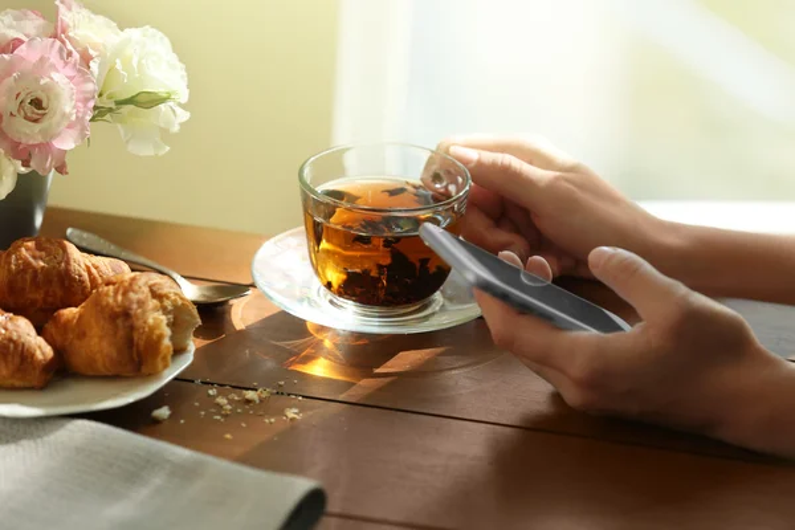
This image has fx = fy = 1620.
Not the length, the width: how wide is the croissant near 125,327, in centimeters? 5.2 centimeters
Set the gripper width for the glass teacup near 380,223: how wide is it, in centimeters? 10.0 centimeters
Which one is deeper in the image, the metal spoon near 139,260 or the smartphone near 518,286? the metal spoon
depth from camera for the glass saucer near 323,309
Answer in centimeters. 94.4 centimeters
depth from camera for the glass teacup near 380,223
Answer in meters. 0.916 meters
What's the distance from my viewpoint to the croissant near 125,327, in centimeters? 83.4 centimeters
